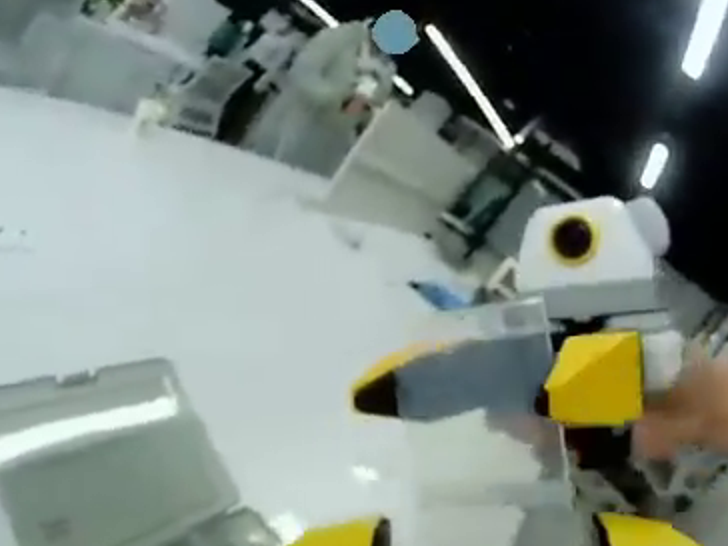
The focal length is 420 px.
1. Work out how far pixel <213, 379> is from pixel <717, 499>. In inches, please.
119 inches
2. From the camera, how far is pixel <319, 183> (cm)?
158 centimetres
